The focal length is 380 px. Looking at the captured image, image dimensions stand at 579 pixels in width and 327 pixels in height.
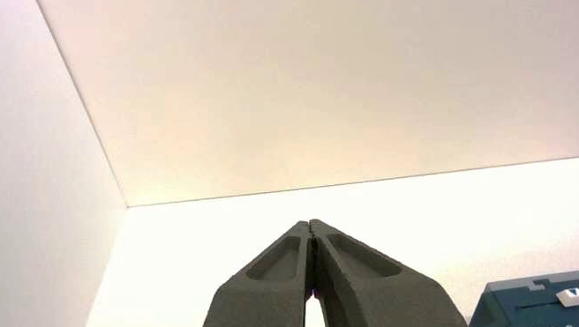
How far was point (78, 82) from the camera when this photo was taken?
0.520m

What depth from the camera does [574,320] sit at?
354 mm

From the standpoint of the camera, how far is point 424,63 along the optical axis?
1.787 ft

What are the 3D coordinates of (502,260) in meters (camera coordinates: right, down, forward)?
(0.286, 0.131, 0.512)

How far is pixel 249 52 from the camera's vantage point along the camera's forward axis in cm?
51.6

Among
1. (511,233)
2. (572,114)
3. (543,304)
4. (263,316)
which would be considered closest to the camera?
(263,316)

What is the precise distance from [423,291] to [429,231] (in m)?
0.517

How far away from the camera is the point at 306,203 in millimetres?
625

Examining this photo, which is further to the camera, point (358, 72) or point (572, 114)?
point (572, 114)

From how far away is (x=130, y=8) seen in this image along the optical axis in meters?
0.472

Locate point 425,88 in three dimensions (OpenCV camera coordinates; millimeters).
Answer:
(201, -111, 569)

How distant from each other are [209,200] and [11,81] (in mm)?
329

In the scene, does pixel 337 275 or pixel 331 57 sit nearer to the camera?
pixel 337 275

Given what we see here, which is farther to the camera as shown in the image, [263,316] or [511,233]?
[511,233]

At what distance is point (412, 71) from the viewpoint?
0.551m

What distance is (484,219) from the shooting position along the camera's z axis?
1.873ft

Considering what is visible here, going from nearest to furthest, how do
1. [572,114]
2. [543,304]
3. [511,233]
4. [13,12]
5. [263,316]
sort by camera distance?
[263,316]
[543,304]
[13,12]
[511,233]
[572,114]

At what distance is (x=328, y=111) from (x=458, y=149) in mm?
237

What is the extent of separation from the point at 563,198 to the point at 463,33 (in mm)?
305

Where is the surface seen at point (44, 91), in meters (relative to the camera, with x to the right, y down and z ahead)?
(-0.299, -0.088, 0.461)

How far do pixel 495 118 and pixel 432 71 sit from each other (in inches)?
5.79

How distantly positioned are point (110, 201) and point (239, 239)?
21.2 cm

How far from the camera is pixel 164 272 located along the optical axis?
53.5 cm
